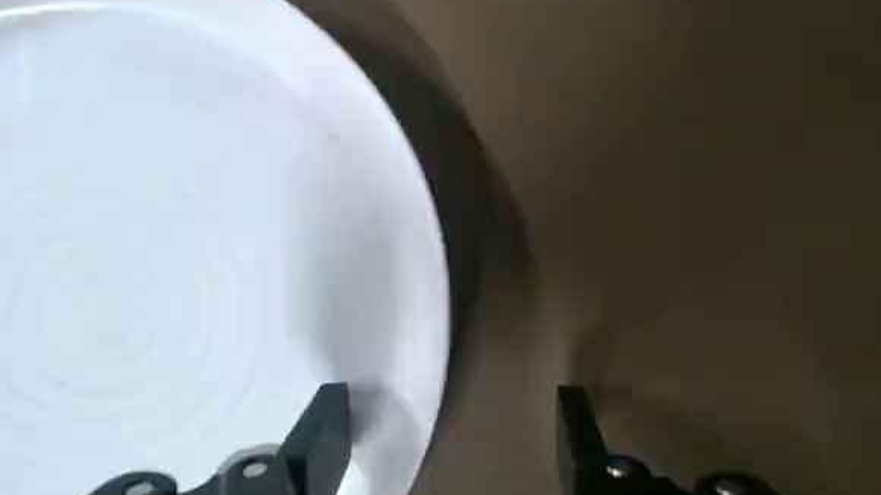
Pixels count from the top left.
how far to the white plate @ 221,237 from the fingertips
Report lengths in cm. Just the number.
Answer: 7.9
